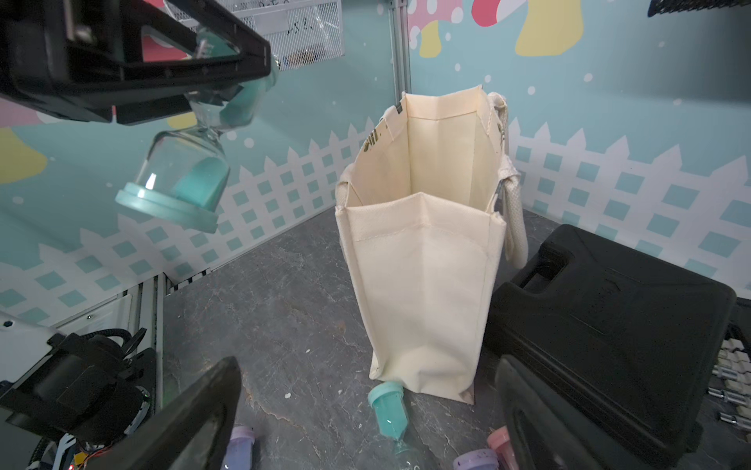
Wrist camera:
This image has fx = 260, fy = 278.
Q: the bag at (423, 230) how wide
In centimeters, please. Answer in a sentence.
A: For the bag at (423, 230), the width is 16.5 cm.
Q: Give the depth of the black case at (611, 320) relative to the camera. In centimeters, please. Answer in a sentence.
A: The z-distance from the camera to the black case at (611, 320) is 29.9 cm.
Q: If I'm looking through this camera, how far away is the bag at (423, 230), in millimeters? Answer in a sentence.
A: The depth of the bag at (423, 230) is 214 mm.
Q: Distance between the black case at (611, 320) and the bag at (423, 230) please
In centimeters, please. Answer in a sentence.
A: The bag at (423, 230) lies at a distance from the black case at (611, 320) of about 26.5 cm.
